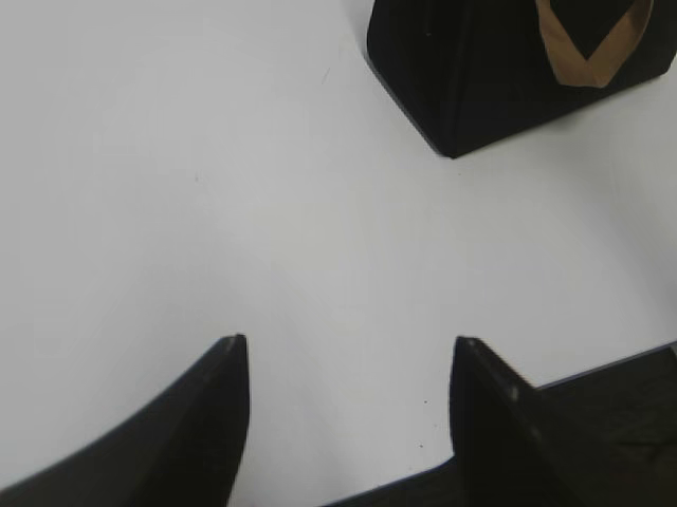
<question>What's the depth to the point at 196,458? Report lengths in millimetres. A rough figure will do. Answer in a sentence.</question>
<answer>Judging by eye, the point at 196,458 is 83 mm from the camera.</answer>
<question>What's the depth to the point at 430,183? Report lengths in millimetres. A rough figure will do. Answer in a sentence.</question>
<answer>Judging by eye, the point at 430,183 is 418 mm from the camera.</answer>
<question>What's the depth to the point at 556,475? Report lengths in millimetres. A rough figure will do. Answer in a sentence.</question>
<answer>Judging by eye, the point at 556,475 is 68 mm from the camera.</answer>
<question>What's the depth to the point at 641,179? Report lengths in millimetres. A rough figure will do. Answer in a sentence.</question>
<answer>Judging by eye, the point at 641,179 is 415 mm from the camera.</answer>
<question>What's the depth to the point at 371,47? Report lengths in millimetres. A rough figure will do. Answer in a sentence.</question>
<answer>Judging by eye, the point at 371,47 is 479 mm from the camera.</answer>
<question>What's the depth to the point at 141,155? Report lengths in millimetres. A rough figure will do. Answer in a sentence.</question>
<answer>Judging by eye, the point at 141,155 is 438 mm from the camera.</answer>
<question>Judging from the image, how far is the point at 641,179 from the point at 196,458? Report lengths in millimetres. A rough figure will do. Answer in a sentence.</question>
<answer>Between the point at 641,179 and the point at 196,458, the distance is 430 mm.</answer>
